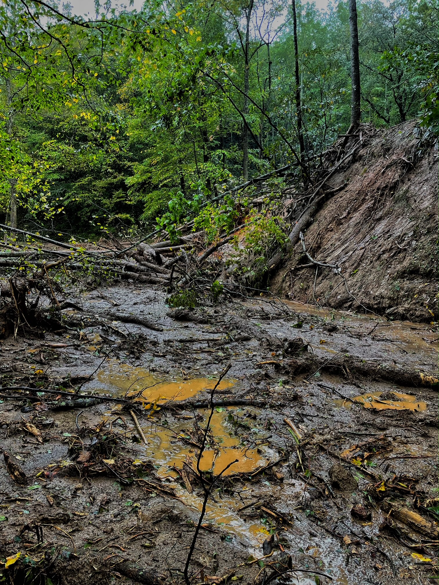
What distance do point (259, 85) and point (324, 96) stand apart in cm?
1025

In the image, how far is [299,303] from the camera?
868 cm

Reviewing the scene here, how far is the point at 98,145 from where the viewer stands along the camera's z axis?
22.5 feet

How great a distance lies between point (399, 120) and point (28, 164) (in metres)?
21.2

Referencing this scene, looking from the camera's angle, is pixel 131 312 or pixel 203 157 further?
pixel 203 157

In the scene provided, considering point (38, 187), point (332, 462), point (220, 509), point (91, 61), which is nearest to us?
point (220, 509)

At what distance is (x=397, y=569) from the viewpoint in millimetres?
1703

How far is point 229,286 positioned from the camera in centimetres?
984

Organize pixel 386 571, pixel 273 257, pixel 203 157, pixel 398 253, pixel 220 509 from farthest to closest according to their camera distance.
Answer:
pixel 203 157 → pixel 273 257 → pixel 398 253 → pixel 220 509 → pixel 386 571

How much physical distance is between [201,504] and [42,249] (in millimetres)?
6375

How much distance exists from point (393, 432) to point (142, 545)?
7.48 feet

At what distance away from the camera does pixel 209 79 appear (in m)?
6.76

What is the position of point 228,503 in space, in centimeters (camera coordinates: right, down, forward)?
(6, 135, 217)

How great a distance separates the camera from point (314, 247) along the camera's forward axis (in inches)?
371

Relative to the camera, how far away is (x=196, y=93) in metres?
5.61

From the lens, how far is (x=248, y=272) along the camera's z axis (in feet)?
33.2

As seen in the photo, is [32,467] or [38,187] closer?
[32,467]

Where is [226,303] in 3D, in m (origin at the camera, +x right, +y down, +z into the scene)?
(0.18, 0.27, 8.54)

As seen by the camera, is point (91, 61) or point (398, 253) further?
point (398, 253)

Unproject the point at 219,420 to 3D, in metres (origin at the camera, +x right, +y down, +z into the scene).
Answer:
(0.00, 1.24, 3.29)

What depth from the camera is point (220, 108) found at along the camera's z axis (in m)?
13.1

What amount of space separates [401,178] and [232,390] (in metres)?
7.34

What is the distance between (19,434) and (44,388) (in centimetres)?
91
